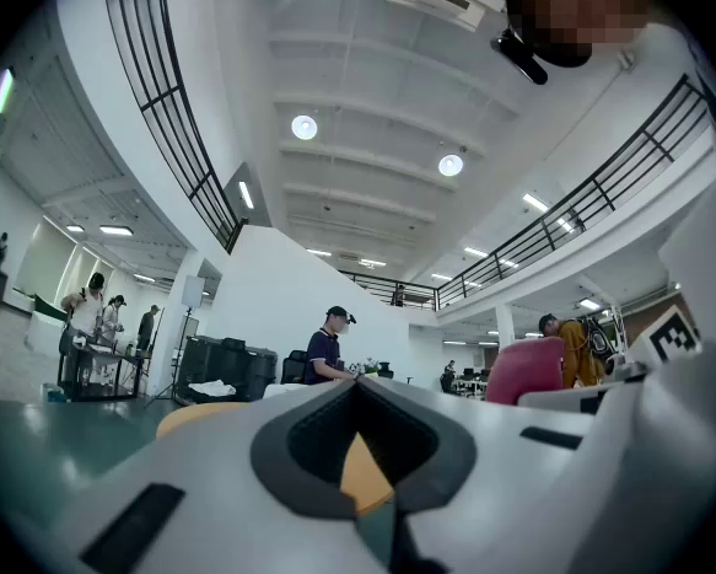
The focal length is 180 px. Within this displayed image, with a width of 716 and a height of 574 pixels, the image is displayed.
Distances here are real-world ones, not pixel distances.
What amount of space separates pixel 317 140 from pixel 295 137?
65.2 cm

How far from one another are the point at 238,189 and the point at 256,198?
94.8cm

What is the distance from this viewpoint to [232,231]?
3766mm

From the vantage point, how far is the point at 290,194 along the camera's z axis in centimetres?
619.8

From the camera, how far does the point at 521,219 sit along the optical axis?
4.844m

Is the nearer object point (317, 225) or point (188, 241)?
point (188, 241)

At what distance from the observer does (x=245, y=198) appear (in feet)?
17.284

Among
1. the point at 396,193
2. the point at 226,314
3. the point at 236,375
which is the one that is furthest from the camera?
the point at 396,193

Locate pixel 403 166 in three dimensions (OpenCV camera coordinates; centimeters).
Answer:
(137.6, -364.0, 495.9)

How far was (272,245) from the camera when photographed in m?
3.857

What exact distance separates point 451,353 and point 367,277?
17.122 feet

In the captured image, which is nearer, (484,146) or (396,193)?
(484,146)

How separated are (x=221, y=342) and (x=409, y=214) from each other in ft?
22.179

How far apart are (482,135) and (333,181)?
469.8cm

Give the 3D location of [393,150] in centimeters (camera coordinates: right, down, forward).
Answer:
(103.8, -395.5, 462.9)

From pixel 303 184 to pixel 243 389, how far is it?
20.521ft

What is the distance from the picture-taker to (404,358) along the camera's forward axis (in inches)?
143.77

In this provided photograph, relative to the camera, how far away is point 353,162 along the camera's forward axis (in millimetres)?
5089

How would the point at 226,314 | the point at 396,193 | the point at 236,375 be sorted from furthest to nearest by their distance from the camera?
the point at 396,193 > the point at 226,314 > the point at 236,375

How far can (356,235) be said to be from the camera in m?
8.054

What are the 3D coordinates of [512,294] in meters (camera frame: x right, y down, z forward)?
(3.229, 0.155, 3.232)

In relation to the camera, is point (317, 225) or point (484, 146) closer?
point (484, 146)

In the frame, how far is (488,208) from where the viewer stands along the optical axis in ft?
15.683
